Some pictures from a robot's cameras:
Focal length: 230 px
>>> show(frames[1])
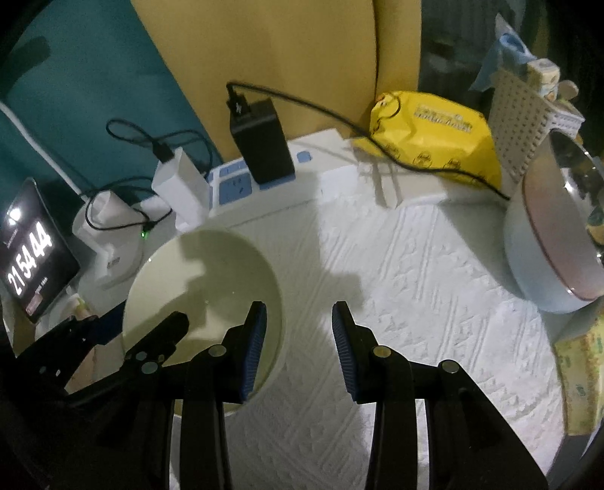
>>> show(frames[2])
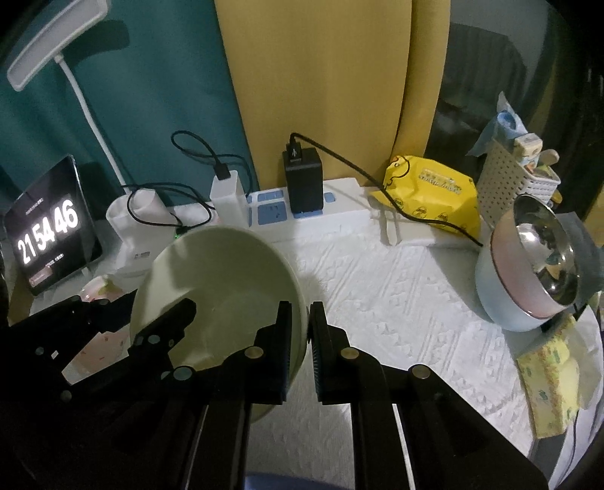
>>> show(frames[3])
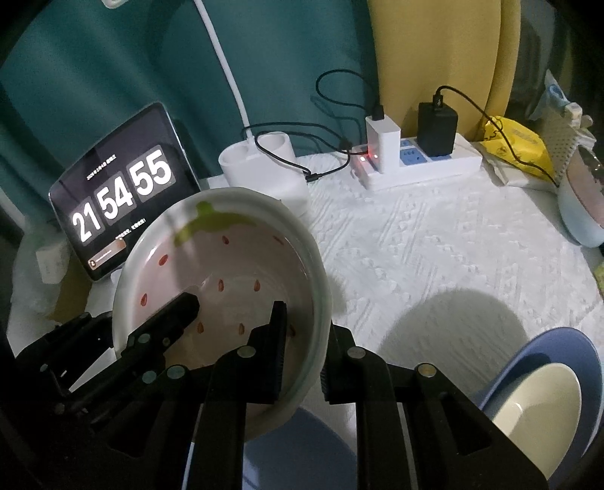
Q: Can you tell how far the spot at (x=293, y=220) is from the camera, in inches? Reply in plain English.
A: Looking through the camera, the spot at (x=293, y=220) is about 4 inches away.
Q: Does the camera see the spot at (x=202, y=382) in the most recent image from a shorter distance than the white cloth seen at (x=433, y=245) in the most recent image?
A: Yep
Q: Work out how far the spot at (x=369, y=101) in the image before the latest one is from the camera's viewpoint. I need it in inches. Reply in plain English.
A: The distance between the lens and the spot at (x=369, y=101) in the image before the latest one is 8 inches.
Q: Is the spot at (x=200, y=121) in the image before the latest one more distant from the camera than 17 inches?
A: Nope
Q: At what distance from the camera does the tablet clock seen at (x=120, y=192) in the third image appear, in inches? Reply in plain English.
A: From the lens, the tablet clock seen at (x=120, y=192) in the third image is about 10 inches away.
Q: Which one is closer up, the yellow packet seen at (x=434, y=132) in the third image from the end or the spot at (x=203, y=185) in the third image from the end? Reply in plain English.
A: Looking at the yellow packet seen at (x=434, y=132) in the third image from the end and the spot at (x=203, y=185) in the third image from the end, what sits nearer the lens is the yellow packet seen at (x=434, y=132) in the third image from the end.
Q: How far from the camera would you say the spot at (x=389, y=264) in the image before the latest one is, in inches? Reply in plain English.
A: As far as I can tell, the spot at (x=389, y=264) in the image before the latest one is 10 inches from the camera.
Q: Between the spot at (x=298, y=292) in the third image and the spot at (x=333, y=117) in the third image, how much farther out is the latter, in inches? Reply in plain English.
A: From the camera, the spot at (x=333, y=117) in the third image is more distant than the spot at (x=298, y=292) in the third image by 7 inches.
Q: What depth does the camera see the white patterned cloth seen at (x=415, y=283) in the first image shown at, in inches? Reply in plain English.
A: The camera is separated from the white patterned cloth seen at (x=415, y=283) in the first image shown by 6 inches.
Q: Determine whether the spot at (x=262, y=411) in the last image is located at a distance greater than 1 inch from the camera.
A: Yep
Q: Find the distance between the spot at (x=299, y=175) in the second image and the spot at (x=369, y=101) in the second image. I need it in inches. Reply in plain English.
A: The distance separating the spot at (x=299, y=175) in the second image and the spot at (x=369, y=101) in the second image is roughly 4 inches.
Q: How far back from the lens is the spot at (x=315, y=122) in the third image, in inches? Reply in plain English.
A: The camera sees the spot at (x=315, y=122) in the third image at a depth of 11 inches.
